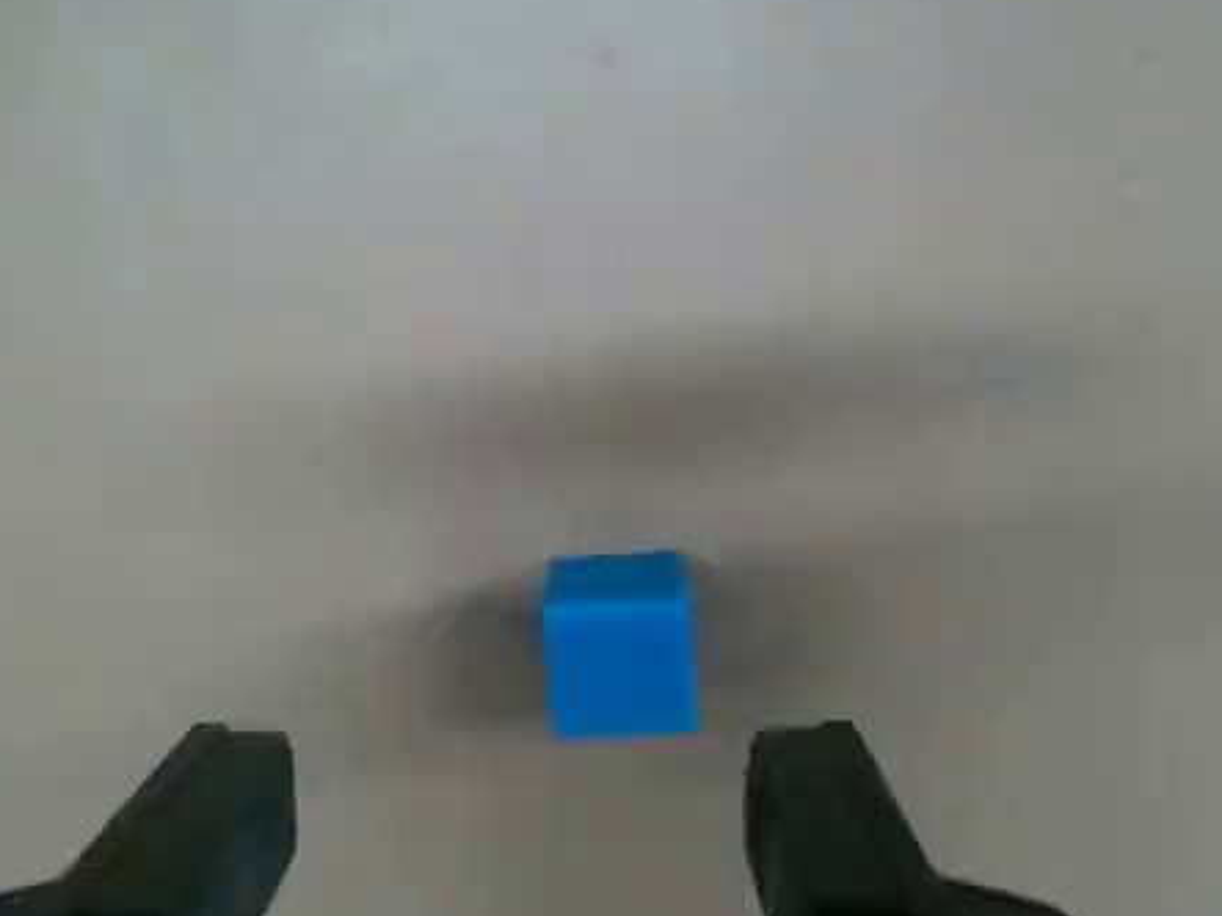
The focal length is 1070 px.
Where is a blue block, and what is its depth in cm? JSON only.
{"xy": [622, 655], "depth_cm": 25.0}
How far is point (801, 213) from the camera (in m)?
0.27
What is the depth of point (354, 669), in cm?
29.0
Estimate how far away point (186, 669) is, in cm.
29.0
